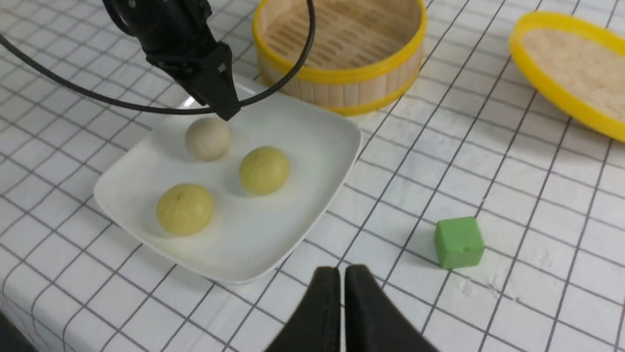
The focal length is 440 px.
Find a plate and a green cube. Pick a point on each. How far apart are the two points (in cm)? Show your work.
Plate: pixel (255, 231), depth ≈ 45.3 cm
Green cube: pixel (459, 242), depth ≈ 39.7 cm
Difference in the image plane ≈ 19.1 cm
Depth difference = 45.3 − 39.7 = 5.6 cm
Distance = √(difference in the image plane² + depth difference²) = √(19.1² + 5.6²) = 19.9 cm
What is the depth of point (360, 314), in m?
0.09
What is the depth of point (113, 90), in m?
0.61
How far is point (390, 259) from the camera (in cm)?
43.1
